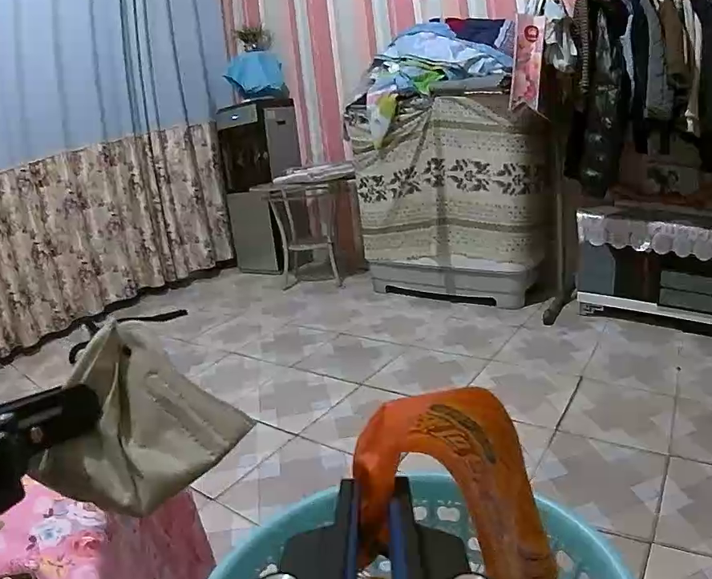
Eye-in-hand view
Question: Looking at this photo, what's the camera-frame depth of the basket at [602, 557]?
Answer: 0.22 meters

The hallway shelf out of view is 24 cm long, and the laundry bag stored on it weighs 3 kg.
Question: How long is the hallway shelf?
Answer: 24 cm long

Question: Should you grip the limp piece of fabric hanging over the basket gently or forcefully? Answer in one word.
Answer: Gently

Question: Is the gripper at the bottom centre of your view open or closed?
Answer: It looks partly open, with a gap between its two fingers.

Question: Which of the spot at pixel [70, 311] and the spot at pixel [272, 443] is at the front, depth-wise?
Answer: the spot at pixel [272, 443]

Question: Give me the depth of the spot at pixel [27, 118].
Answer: 2.03 meters

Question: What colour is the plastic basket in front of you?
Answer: The basket is turquoise.

